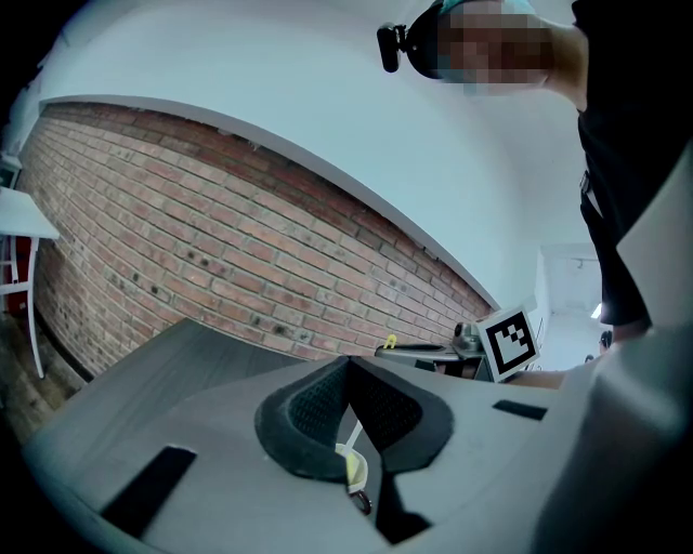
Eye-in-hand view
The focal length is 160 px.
**Question:** Determine whether point (288, 173) is positioned farther from the camera than point (483, 322).
**Answer:** yes

**Question:** depth from camera for point (263, 340)
**Answer:** Point (263, 340) sits 54.9 cm from the camera.

**Question:** depth from camera for point (474, 235)
**Answer:** Point (474, 235) appears at a camera distance of 77.4 cm.

**Question:** I need to know if point (429, 190) is closer than 40 cm to the camera.
**Answer:** no

**Question:** Less than 53 cm from the camera: is that where point (458, 260) is?
**Answer:** no

**Question:** Let me check the distance from point (429, 190) to point (263, 340).
**Answer:** The segment joining point (429, 190) and point (263, 340) has a length of 91.1 cm.

